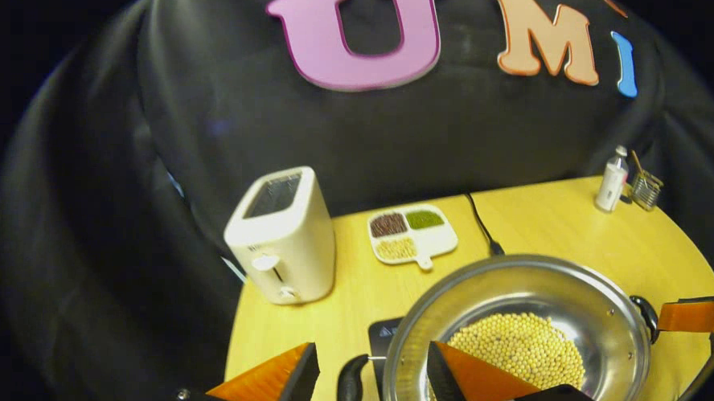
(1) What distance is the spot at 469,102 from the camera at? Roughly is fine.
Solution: Estimated at 0.43 m.
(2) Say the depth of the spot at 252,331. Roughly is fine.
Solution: I'd say 0.32 m.
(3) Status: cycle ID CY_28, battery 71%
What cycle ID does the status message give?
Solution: CY_28
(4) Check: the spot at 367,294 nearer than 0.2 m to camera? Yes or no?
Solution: no
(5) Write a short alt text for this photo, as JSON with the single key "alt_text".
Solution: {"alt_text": "A yellow table with a white toaster, a divided dish and a metal pan of small yellow balls, in front of a black backdrop with colourful letters"}
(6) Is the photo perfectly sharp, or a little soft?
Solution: A little soft
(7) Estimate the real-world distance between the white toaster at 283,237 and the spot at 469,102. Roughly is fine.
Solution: The distance is about 0.42 m.
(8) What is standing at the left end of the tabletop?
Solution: It is a white toaster.
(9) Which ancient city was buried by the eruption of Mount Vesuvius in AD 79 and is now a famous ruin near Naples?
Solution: Pompeii
